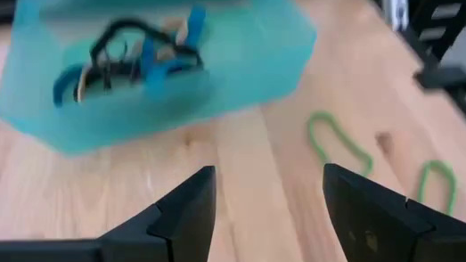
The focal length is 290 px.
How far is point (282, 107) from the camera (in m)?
0.282
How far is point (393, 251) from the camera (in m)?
0.065
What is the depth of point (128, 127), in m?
0.252
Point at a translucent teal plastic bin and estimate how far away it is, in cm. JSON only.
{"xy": [259, 36], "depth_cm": 34.4}
